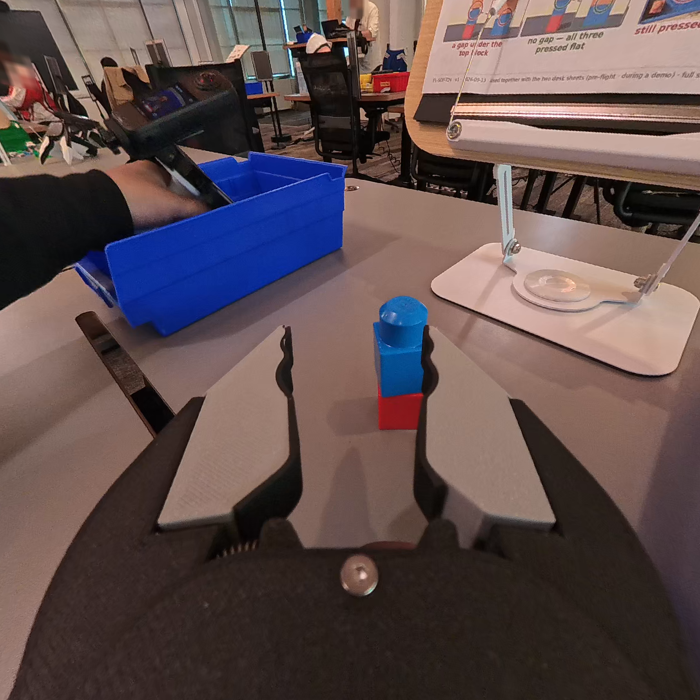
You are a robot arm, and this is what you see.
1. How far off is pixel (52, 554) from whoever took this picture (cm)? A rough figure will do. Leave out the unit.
18
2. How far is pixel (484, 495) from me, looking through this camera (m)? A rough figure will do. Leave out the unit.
0.06
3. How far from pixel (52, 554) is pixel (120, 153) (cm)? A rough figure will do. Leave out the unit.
147
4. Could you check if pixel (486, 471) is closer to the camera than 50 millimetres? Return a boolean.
false
